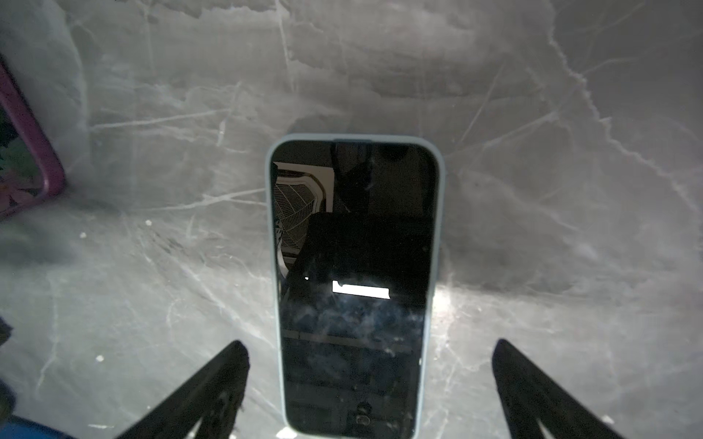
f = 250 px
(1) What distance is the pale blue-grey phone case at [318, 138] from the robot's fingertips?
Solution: 85 millimetres, roughly.
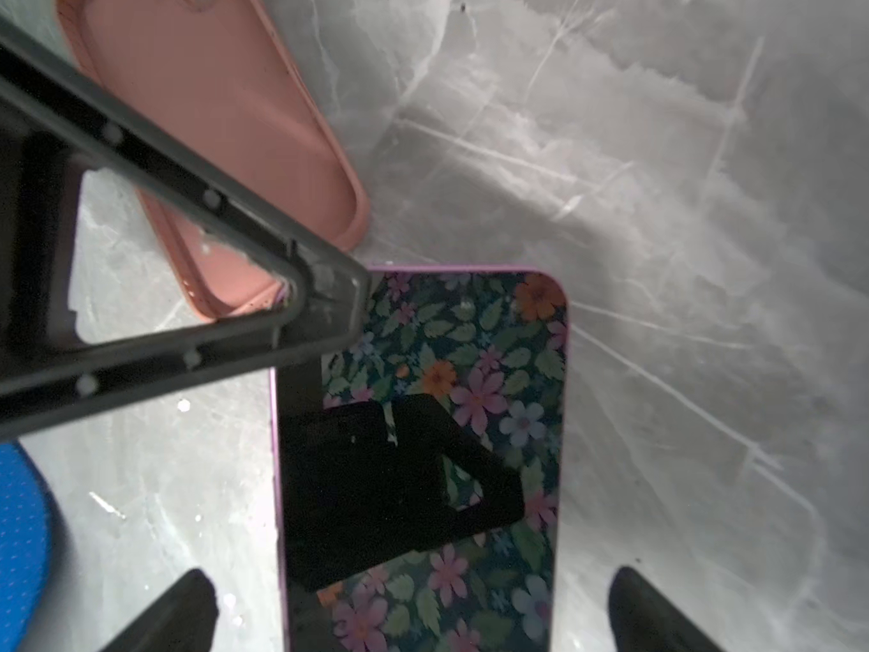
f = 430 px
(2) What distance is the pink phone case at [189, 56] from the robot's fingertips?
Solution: 191 millimetres, roughly.
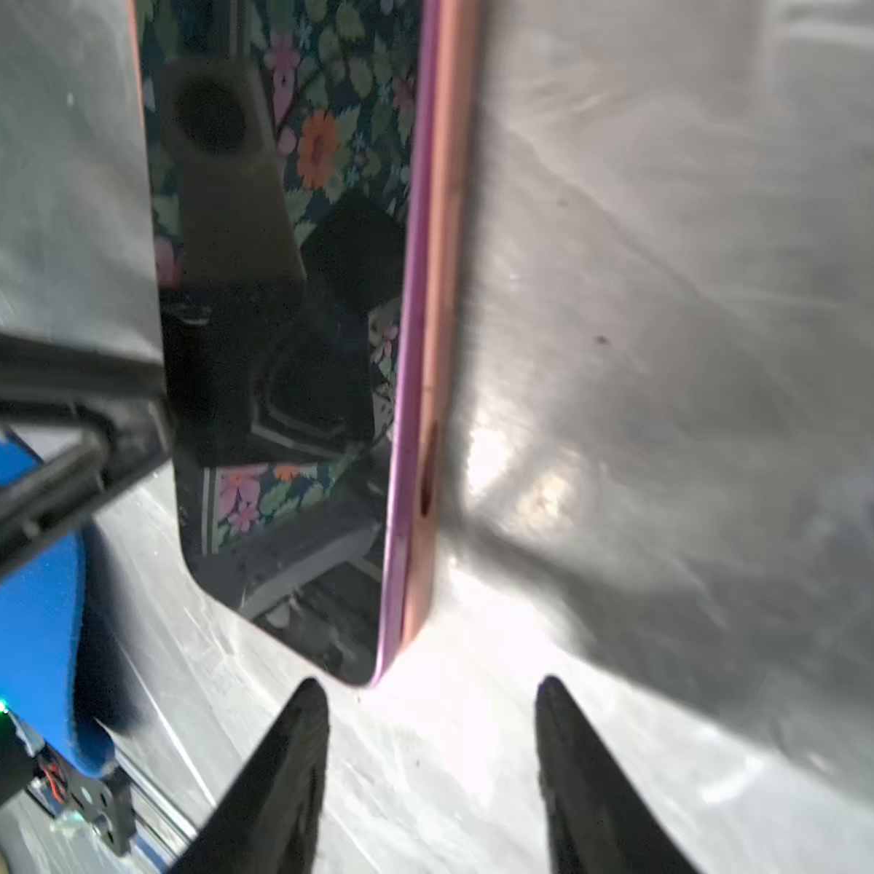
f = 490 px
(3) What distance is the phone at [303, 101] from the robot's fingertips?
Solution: 105 millimetres, roughly.
